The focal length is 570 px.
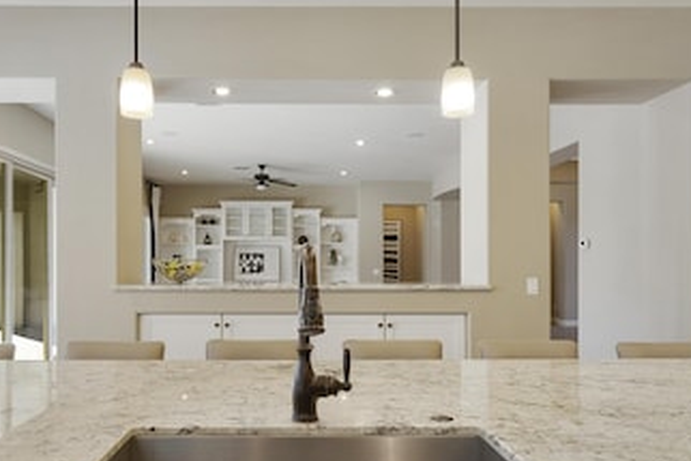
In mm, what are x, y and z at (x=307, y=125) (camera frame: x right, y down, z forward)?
(-425, -1097, 6117)

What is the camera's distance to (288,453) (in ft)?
3.78

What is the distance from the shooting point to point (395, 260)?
10537mm

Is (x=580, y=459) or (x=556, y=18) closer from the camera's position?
(x=580, y=459)

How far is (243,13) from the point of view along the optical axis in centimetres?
352

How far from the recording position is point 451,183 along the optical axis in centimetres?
830

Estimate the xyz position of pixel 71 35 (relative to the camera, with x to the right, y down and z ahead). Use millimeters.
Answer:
(-1669, -1174, 3427)

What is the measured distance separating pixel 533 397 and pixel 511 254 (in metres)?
2.23

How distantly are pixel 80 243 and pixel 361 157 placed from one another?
4.99 metres

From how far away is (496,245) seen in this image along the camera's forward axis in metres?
3.57

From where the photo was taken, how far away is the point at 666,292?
12.7 ft

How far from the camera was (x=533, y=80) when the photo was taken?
11.9ft

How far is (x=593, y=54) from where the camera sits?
3657 mm

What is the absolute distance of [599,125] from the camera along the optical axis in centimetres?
485

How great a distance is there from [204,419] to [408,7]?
9.95 feet

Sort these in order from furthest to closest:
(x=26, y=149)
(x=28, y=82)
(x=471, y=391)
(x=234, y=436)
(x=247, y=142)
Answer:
(x=247, y=142) → (x=26, y=149) → (x=28, y=82) → (x=471, y=391) → (x=234, y=436)

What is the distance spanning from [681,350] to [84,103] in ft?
11.0

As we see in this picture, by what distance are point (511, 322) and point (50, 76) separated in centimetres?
317

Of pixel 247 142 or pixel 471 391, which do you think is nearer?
pixel 471 391

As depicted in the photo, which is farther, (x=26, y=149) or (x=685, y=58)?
(x=26, y=149)

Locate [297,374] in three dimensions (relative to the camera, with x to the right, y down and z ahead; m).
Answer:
(-0.11, 0.31, 1.21)

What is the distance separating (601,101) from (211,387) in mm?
3621

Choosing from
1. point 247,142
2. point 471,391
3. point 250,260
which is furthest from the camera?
point 250,260
